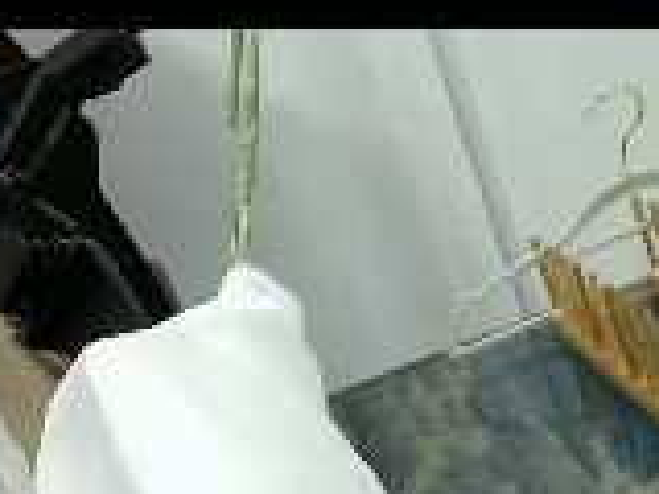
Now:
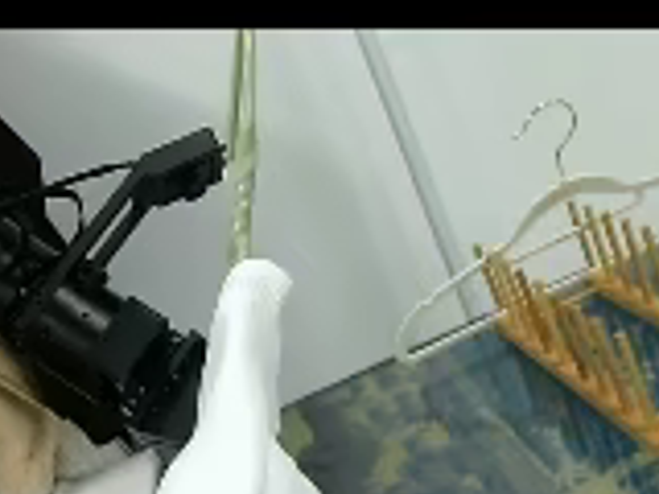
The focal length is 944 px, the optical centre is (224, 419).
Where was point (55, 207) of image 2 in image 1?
[107, 181]
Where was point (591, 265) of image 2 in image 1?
[653, 265]
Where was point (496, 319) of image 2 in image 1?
[552, 316]
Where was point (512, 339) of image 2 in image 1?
[566, 337]
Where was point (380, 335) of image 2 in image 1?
[430, 327]
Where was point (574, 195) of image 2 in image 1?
[639, 190]
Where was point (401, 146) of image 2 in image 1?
[463, 132]
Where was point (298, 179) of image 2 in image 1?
[354, 162]
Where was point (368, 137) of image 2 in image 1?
[429, 122]
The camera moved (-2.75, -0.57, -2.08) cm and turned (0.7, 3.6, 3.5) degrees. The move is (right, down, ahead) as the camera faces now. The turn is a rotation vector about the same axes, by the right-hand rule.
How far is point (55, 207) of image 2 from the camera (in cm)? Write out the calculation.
Same point in image 1: (107, 181)
Lens distortion: small
Without the rotation = (107, 181) rotated by (-0.7, -3.6, -3.5) degrees = (33, 200)
Parallax in x = 33 - 55 = -22 px
Pixels from centre = 33 - 224 = -191 px
Depth = (focal length * move right - pixels from centre * move ahead) / parallax = (944 * (-2.75) - (-191) * (-2.08)) / (-22) = (-2596 - 397.28) / (-22) = -2993.28 / (-22) = 136.1 cm
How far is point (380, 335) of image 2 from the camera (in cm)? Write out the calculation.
Same point in image 1: (430, 327)
Lens distortion: small
Without the rotation = (430, 327) rotated by (-0.7, -3.6, -3.5) degrees = (363, 329)
Parallax in x = 363 - 380 = -17 px
Pixels from centre = 363 - 224 = 139 px
Depth = (focal length * move right - pixels from centre * move ahead) / parallax = (944 * (-2.75) - 139 * (-2.08)) / (-17) = (-2596 - (-289.12)) / (-17) = -2306.88 / (-17) = 135.7 cm
